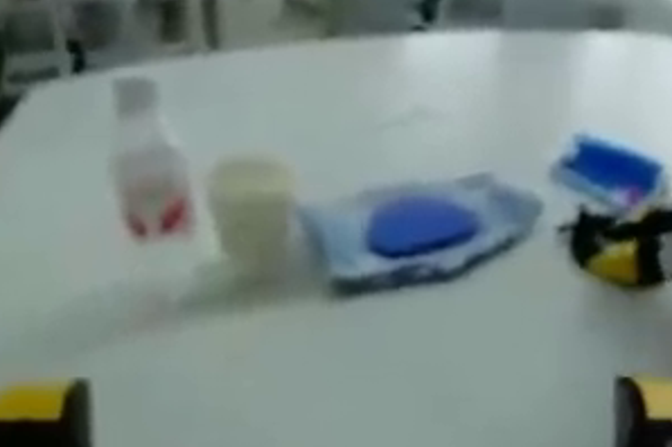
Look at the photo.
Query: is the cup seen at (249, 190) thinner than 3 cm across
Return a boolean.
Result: False
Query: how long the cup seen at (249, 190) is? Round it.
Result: It's about 9 cm long.
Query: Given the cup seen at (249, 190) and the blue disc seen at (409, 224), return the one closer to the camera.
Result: The cup.
